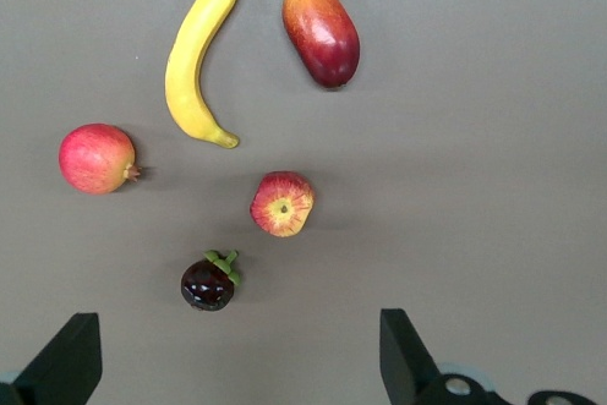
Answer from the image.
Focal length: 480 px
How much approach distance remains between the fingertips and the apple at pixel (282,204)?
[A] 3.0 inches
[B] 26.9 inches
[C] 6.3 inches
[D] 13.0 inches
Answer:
D
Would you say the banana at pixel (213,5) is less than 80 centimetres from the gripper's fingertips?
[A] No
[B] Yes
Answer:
B
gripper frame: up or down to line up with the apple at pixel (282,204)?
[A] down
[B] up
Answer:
A
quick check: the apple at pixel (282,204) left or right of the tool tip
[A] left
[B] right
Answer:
B
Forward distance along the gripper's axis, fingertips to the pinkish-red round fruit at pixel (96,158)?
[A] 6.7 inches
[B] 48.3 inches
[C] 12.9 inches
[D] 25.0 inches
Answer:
C
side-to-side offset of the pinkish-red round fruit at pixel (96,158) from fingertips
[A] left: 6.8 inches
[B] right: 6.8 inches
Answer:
A
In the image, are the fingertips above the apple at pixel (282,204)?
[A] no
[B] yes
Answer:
A
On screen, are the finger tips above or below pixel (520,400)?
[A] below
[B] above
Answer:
B
